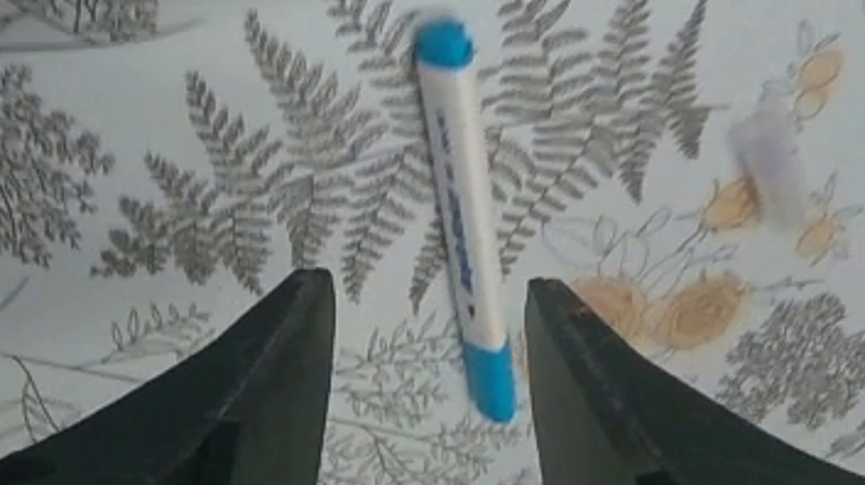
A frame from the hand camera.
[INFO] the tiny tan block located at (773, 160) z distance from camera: 26.5 cm
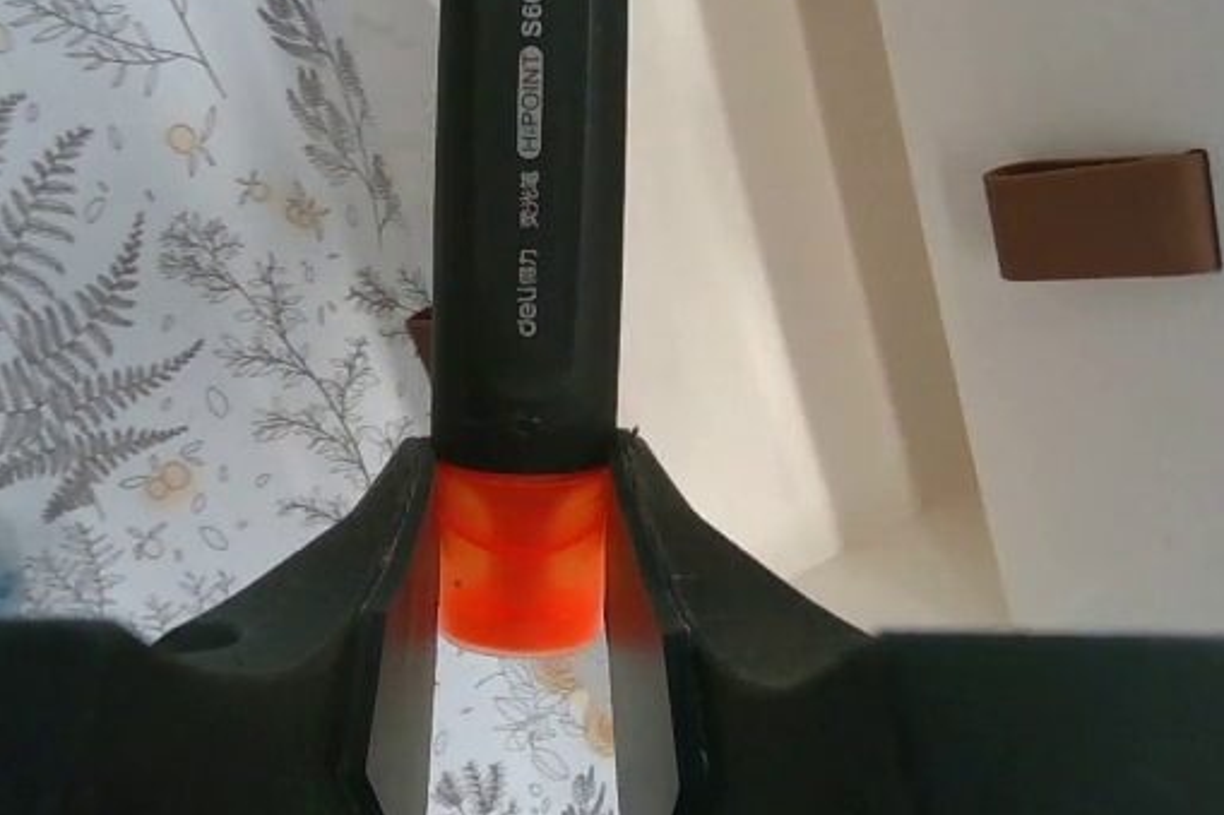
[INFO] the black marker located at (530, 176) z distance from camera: 12.2 cm
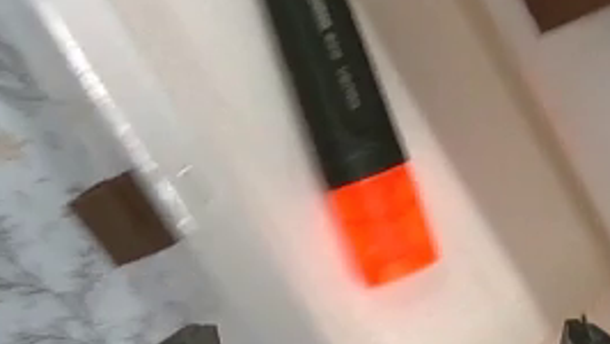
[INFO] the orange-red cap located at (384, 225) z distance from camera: 27.0 cm
